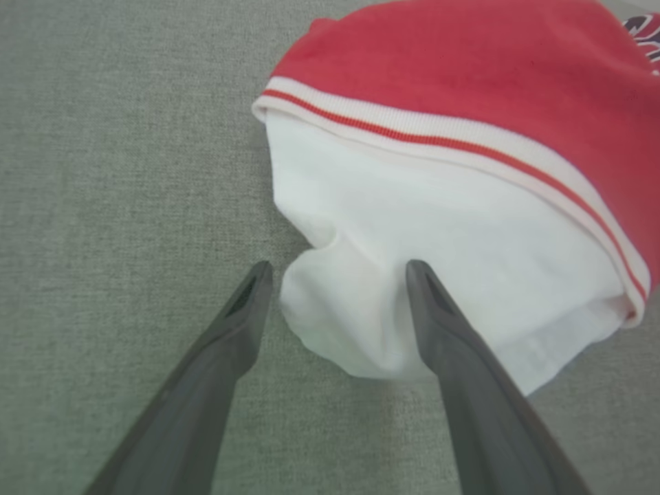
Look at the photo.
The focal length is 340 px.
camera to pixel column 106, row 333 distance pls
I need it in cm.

About 10.4 cm from the camera.

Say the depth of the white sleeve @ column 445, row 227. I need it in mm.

The depth is 108 mm.

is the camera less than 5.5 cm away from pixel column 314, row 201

No

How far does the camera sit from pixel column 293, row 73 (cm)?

Approximately 11.6 cm.

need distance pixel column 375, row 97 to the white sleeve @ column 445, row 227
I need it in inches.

approx 2.0 in

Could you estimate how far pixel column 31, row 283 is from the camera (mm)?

Depth: 106 mm.

